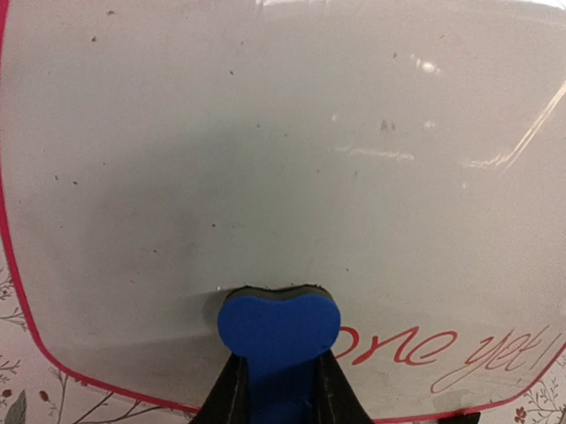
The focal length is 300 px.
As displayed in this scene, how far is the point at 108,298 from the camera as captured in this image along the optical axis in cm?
10.3

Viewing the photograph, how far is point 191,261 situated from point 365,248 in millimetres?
58

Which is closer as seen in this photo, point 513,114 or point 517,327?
point 513,114

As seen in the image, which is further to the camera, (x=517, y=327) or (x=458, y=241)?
(x=517, y=327)

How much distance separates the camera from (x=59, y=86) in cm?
7.4

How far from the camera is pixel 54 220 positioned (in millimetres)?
90

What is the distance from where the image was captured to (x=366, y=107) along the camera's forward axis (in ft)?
0.26

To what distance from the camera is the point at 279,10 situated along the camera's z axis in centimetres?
7.0

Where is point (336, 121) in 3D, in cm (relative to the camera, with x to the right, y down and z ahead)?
(1.6, -2.4, 8.2)

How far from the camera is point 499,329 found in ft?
0.39

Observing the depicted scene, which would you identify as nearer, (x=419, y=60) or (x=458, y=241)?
(x=419, y=60)

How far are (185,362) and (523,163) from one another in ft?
0.53

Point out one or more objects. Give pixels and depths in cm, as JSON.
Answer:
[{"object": "blue foam eraser block", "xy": [279, 332], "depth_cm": 8.3}, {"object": "glossy white board", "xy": [283, 177], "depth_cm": 8.8}]

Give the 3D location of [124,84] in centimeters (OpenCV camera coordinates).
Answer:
(-4.6, -3.6, 7.5)

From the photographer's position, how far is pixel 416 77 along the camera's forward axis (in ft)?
0.25

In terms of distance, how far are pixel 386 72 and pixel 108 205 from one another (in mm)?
96

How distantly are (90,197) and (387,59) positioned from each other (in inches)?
4.05

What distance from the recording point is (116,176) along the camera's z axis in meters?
0.09
